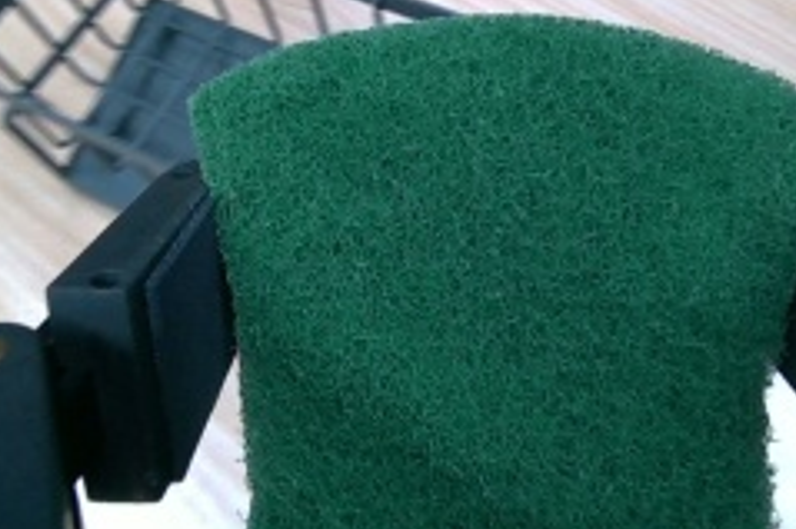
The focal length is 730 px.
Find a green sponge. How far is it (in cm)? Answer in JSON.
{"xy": [511, 184], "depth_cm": 8.2}
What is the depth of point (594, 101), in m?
0.083
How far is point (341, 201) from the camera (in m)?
0.082
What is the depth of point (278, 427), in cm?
8.4
